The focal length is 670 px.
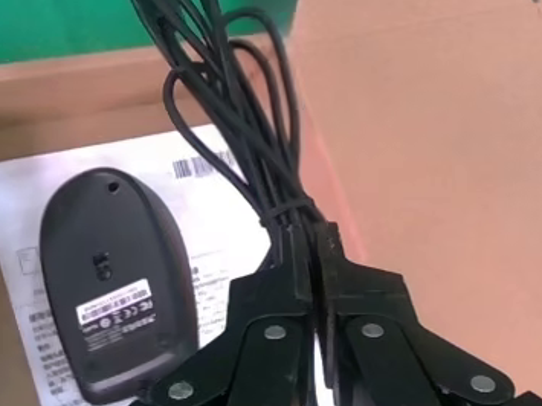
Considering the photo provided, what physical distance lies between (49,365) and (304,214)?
0.19 meters

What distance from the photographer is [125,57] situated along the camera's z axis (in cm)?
32.0

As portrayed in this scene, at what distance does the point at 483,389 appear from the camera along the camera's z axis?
0.322ft

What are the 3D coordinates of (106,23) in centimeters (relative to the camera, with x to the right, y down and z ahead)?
(-9.0, -9.8, 36.8)

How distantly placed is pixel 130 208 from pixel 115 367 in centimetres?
6.8

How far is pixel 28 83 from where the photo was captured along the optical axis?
0.30 metres

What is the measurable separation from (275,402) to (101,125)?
27.0cm

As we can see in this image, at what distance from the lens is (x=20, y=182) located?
12.37 inches

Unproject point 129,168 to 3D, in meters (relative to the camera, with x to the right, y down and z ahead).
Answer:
(-0.072, -0.017, 0.338)

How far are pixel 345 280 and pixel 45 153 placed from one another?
0.761ft

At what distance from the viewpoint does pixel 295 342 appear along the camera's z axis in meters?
0.11

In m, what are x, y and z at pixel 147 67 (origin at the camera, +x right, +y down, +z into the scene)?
(-0.060, -0.065, 0.328)

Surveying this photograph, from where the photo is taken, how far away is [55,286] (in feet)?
0.93

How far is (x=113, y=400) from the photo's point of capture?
0.28 meters

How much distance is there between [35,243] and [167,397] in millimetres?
231

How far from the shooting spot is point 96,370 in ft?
0.90

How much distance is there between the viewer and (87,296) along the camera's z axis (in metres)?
0.28

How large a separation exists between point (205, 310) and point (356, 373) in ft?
0.75
